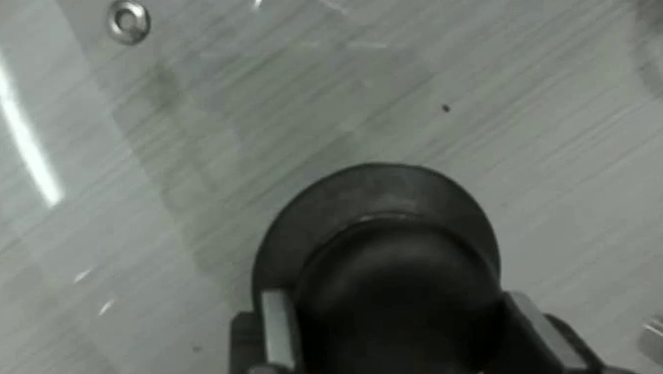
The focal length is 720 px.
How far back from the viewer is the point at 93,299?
0.21 metres

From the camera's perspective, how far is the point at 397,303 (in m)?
0.15

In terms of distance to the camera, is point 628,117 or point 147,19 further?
point 628,117

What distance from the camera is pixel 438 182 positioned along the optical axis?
6.92 inches

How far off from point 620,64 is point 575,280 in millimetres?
66

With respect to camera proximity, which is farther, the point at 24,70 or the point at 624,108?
the point at 624,108

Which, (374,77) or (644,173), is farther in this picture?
(644,173)

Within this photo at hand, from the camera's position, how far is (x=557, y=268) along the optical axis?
23.3 centimetres

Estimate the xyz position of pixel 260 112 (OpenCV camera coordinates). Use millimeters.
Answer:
(-20, -21, 206)

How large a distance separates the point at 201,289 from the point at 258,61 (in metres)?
0.07

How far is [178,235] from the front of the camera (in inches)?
8.27

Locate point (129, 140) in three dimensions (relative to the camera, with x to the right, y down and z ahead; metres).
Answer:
(-0.057, -0.013, 0.202)

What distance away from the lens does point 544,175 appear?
0.738ft

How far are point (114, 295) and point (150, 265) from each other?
0.048 feet

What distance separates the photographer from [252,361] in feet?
0.45

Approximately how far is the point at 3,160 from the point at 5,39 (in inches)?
1.30

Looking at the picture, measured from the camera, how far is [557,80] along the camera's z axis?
0.22m

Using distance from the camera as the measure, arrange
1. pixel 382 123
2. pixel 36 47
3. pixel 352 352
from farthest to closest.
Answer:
pixel 382 123
pixel 36 47
pixel 352 352

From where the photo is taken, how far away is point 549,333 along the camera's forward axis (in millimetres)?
149

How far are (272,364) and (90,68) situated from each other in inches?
4.30

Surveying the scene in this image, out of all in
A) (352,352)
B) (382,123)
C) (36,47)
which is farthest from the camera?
(382,123)

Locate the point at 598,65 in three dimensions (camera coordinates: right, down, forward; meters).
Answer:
(0.075, -0.034, 0.220)

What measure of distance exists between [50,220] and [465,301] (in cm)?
12.0
